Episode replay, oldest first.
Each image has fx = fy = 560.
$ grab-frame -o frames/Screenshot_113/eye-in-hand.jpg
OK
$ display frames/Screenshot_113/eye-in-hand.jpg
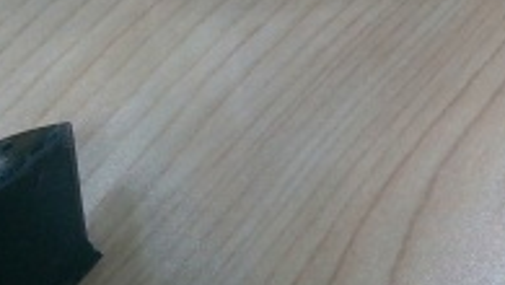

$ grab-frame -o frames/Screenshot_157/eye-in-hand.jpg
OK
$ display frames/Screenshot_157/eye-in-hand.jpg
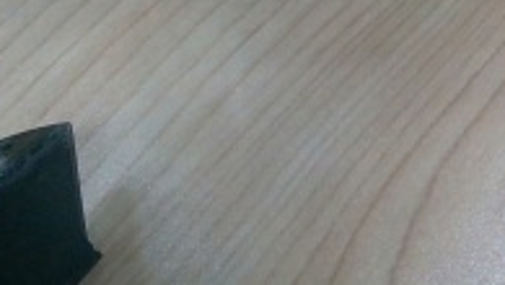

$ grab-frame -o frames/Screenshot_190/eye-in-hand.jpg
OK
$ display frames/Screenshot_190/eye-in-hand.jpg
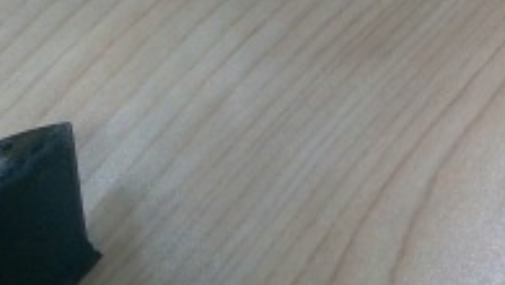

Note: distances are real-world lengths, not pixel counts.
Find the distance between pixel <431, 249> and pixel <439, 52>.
Around 4.1 cm
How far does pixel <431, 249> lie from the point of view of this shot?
Around 9.7 cm
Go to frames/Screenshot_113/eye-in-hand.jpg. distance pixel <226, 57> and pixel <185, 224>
Around 3.5 cm
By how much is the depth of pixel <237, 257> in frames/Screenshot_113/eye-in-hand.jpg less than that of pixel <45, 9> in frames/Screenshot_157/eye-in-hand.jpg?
2.3 cm
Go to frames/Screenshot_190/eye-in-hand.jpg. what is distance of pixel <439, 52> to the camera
Around 11.3 cm
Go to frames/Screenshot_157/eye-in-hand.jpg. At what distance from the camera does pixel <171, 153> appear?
Around 10.8 cm
